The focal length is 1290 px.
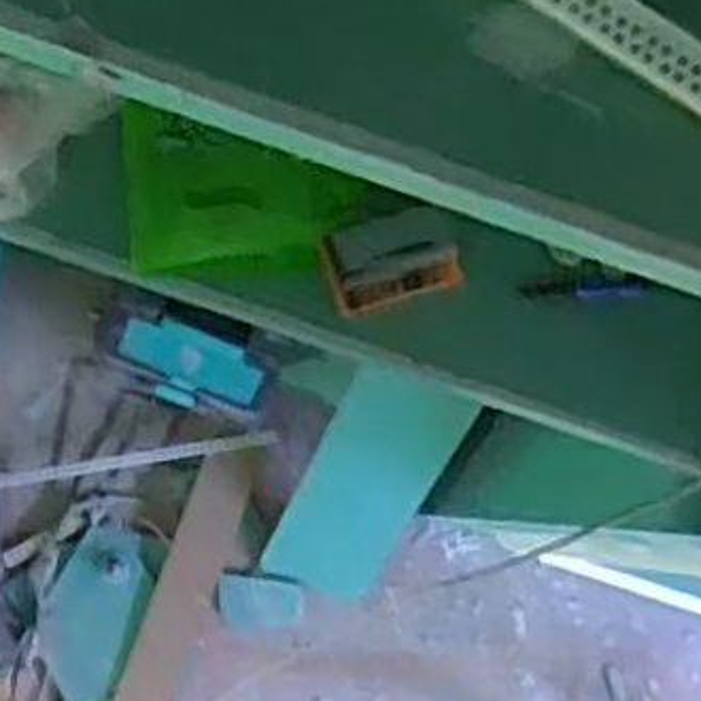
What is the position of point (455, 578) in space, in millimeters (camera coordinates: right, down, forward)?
(196, 433, 2486)

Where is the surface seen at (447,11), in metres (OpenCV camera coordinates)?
(0.040, -0.144, 0.561)

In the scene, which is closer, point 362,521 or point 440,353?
point 440,353

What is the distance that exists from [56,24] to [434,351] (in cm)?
51.3

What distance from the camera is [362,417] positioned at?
2368 millimetres

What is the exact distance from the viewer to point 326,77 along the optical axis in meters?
0.564

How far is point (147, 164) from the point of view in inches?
36.28

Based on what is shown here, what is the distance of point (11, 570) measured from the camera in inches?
90.69

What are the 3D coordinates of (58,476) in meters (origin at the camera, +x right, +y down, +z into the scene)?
(-0.541, 0.235, 2.355)

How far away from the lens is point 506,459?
2.434 meters

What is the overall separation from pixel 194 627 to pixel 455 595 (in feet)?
1.638

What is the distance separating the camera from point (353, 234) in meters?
0.952

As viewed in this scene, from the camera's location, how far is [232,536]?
2.430m

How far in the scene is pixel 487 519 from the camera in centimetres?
246.0

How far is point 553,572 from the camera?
2.547 meters

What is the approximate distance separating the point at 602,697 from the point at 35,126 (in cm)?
202.2

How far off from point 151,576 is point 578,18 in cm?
198.9

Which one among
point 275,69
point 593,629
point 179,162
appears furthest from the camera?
point 593,629

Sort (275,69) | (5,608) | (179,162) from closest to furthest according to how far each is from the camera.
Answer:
(275,69), (179,162), (5,608)

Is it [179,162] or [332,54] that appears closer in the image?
[332,54]

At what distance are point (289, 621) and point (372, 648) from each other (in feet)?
0.538

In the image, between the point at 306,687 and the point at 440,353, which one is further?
the point at 306,687

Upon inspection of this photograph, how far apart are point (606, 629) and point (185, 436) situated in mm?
897
